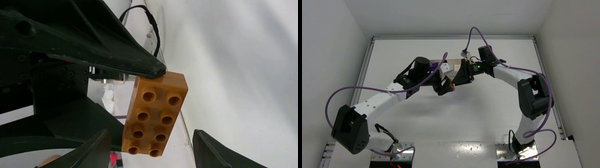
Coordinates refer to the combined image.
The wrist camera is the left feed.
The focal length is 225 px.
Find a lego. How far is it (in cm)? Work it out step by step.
Position in the image: (154, 115)
Endpoints: (129, 107), (177, 118)
Size in pixels = sqrt((177 - 129)^2 + (118 - 107)^2) = 49 px
True size ≈ 3.2 cm
Depth = focal length * true size / size in pixels = 225 * 3.2 / 49 = 14.7 cm
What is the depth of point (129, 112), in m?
0.152
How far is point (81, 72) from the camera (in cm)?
19.8
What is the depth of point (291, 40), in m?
0.242
